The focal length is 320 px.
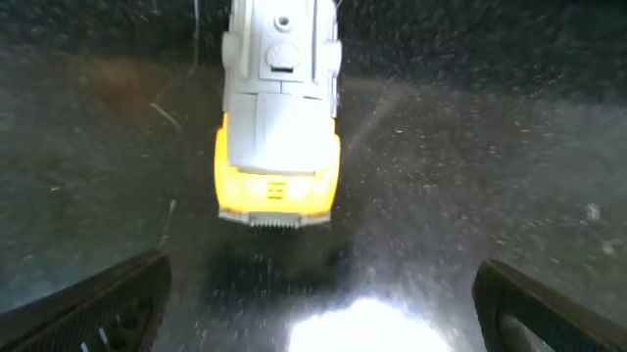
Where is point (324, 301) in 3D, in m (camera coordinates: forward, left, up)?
(0.177, -0.010, -0.070)

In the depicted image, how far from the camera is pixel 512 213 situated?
0.199m

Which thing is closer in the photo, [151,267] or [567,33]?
[151,267]

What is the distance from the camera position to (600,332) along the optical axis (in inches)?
2.40

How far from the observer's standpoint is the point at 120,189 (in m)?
0.175

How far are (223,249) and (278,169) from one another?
77 millimetres

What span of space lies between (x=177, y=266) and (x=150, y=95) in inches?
3.97

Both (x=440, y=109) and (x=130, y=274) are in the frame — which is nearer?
(x=130, y=274)

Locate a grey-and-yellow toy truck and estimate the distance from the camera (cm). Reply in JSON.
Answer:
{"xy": [279, 128], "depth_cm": 12.2}

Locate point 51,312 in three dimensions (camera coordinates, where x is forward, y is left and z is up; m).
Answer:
(0.063, 0.051, -0.027)

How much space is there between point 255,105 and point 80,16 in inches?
6.07

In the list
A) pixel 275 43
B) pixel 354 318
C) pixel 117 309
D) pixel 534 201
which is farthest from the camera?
pixel 534 201

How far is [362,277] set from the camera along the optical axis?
18.2 centimetres

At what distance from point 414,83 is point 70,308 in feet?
0.677

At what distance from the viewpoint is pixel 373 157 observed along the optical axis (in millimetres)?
195

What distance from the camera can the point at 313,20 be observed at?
129mm

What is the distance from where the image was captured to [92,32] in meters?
0.190

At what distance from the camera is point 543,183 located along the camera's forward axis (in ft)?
0.671
